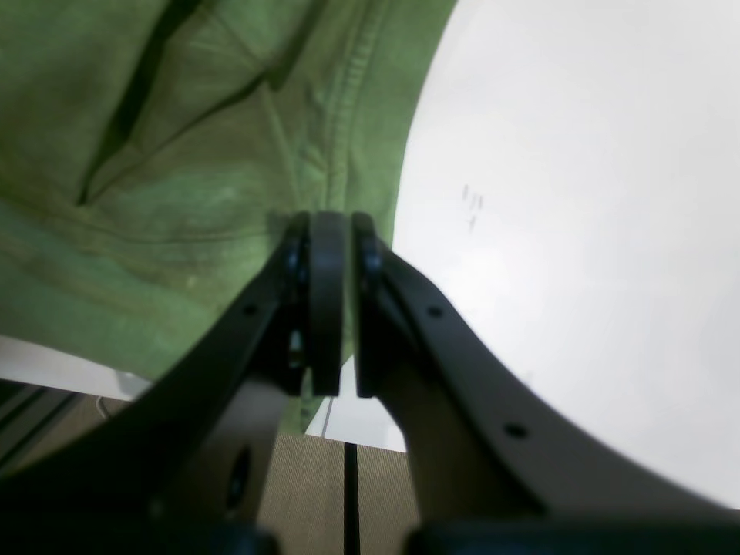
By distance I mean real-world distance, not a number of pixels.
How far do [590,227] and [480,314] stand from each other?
0.05 meters

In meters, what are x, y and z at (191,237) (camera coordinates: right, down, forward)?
(-0.062, -0.014, 0.142)

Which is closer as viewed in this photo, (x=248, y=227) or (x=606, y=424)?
(x=248, y=227)

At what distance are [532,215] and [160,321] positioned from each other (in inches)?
5.76

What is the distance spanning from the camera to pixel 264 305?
0.08m

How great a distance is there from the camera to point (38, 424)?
284mm

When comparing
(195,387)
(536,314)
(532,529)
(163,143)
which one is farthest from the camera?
(536,314)

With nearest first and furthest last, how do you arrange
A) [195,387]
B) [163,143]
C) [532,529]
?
[532,529]
[195,387]
[163,143]

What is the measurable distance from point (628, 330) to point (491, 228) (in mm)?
77

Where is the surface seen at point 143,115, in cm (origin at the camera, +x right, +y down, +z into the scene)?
(-7.0, -5.0, 12.5)

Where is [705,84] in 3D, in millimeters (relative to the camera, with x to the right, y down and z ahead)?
(115, -67, 153)

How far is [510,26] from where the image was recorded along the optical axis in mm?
142

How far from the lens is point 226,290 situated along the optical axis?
15.2cm

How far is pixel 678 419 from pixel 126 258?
247 millimetres

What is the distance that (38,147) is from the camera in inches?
4.86

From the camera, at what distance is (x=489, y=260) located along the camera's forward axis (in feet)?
0.56

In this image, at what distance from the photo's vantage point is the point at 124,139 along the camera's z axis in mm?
128

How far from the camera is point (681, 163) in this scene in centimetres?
16.2

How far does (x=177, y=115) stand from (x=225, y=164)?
0.066ft

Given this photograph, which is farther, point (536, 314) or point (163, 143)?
point (536, 314)

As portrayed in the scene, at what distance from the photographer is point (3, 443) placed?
25.3cm

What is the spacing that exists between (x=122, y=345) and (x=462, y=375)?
141 millimetres

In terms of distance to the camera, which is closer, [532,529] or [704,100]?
[532,529]
